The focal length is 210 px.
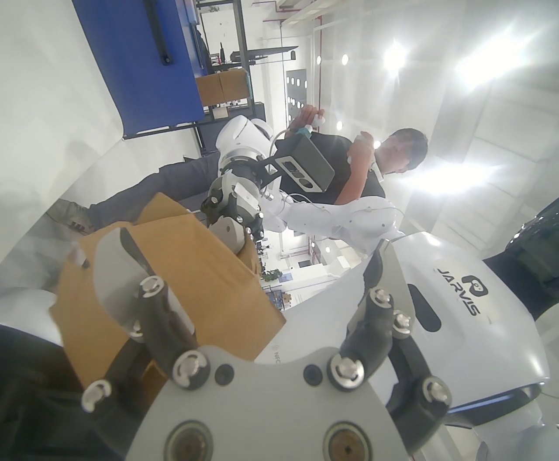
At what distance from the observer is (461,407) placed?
9.41 inches

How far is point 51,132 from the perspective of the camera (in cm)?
26.7

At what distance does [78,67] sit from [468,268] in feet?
2.38

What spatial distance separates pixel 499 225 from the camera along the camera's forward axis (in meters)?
2.46

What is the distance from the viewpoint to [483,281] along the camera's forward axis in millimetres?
277

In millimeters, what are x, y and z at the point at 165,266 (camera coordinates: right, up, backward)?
(-74, -25, -145)

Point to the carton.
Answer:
(188, 280)

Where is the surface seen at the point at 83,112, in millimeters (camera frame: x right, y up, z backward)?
(-326, 204, -339)

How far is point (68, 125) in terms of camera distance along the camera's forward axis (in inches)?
11.86

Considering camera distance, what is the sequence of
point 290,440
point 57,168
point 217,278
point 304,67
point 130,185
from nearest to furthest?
point 290,440
point 217,278
point 57,168
point 130,185
point 304,67

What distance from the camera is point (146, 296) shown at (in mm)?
74

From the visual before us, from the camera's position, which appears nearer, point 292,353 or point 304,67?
point 292,353

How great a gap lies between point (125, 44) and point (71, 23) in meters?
0.11

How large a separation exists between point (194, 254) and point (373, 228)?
1.422 feet

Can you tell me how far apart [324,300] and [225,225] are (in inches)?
10.60

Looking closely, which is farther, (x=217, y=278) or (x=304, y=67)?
(x=304, y=67)

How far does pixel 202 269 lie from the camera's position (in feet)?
0.49

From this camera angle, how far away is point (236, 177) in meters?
0.27
